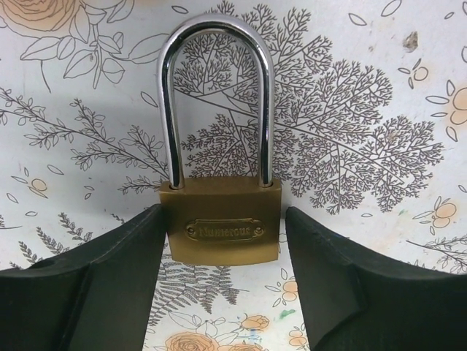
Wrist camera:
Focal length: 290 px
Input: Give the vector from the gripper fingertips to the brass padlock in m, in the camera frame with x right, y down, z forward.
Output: (0.000, 0.001, -0.013)
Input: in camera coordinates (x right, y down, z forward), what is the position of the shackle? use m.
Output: (-0.008, -0.057, 0.106)
